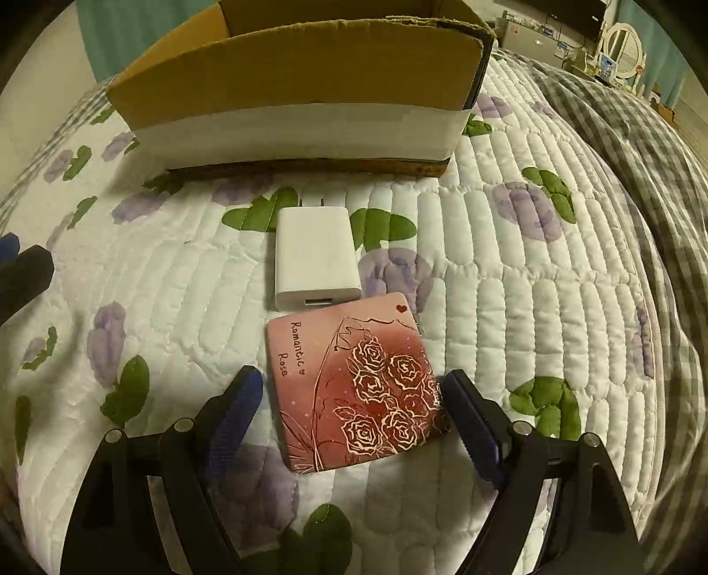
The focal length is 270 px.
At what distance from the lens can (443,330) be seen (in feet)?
0.382

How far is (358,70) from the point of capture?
89 millimetres

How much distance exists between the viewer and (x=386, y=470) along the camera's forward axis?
92 mm

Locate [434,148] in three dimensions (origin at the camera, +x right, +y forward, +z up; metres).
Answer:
(0.046, 0.135, 0.085)

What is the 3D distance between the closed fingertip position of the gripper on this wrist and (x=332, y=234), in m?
0.068

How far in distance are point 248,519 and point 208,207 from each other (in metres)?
0.170

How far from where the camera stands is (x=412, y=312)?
0.123 meters

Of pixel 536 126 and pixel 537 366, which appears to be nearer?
pixel 537 366

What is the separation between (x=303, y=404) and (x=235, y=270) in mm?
75

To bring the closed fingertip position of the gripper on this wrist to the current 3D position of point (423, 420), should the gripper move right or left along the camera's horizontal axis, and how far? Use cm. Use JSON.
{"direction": "right", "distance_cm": 2.6}

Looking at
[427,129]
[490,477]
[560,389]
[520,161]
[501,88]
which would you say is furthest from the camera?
[501,88]

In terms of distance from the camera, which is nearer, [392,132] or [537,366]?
[537,366]

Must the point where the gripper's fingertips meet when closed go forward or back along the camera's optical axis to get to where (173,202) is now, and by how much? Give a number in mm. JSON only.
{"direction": "forward", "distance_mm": 23}

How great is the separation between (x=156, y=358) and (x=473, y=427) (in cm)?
13.5

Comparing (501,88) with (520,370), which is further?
(501,88)

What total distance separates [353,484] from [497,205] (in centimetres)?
15.9

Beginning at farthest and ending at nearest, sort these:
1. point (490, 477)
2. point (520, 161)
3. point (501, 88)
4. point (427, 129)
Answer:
point (501, 88) → point (520, 161) → point (427, 129) → point (490, 477)

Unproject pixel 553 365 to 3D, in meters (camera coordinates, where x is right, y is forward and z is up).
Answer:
(0.090, 0.096, -0.031)

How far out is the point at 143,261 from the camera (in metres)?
0.120

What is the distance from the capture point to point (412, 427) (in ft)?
0.313

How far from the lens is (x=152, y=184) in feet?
0.527

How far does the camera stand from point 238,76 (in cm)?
8.8

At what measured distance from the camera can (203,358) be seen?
10.6cm

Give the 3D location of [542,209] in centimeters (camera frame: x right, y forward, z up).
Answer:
(11.1, 12.7, 5.2)

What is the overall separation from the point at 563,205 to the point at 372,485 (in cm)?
18.2

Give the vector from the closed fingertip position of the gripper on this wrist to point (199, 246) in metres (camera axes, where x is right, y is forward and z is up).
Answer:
(-0.086, 0.003, 0.064)

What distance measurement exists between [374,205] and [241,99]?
0.097m
